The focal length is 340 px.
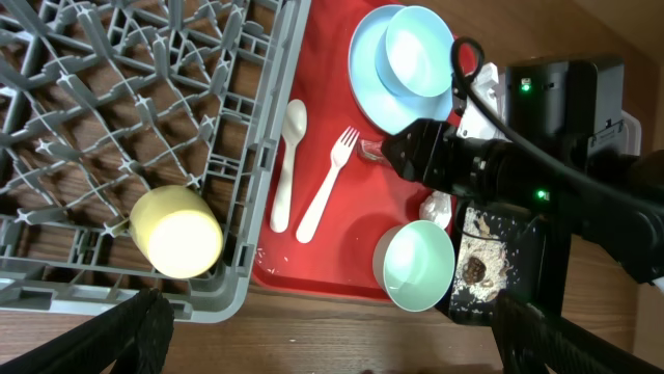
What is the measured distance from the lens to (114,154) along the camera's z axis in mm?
333

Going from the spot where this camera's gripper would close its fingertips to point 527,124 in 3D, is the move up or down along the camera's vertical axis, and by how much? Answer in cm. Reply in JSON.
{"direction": "up", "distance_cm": 8.1}

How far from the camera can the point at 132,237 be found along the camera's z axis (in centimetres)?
30.9

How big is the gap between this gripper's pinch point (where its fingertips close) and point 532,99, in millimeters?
227

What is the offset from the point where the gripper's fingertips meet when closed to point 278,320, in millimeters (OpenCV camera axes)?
(-64, 126, 310)

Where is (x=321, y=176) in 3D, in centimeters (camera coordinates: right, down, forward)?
(-1.4, -1.5, 42.6)

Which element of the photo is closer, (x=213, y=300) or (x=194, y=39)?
(x=213, y=300)

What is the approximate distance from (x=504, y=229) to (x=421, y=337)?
0.746ft

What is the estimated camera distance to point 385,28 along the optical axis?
418 millimetres

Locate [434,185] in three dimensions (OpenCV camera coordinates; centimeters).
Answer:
(10.2, -0.2, 33.7)

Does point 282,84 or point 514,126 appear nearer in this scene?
point 514,126

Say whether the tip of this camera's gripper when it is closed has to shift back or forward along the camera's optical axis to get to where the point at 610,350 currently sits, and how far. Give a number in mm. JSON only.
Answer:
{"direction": "back", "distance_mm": 34}

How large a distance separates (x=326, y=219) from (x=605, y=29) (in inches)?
28.98

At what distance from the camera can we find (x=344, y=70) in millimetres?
443

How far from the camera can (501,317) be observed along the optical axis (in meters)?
0.09

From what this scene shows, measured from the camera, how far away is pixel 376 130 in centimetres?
46.2

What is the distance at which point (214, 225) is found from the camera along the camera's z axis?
0.27 meters

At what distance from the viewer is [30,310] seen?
228mm

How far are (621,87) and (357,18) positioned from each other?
319mm

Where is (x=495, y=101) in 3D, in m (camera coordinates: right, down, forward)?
(0.170, -0.090, 0.349)

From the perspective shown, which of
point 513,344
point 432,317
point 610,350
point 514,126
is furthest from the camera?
point 432,317

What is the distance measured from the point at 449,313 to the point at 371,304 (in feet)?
0.41

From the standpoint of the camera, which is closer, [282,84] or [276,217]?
[282,84]

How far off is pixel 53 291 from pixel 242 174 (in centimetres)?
18.8

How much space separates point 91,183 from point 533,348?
1.166 feet

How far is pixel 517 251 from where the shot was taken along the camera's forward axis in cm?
57.6

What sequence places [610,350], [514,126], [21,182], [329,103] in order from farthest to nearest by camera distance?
[329,103]
[21,182]
[514,126]
[610,350]
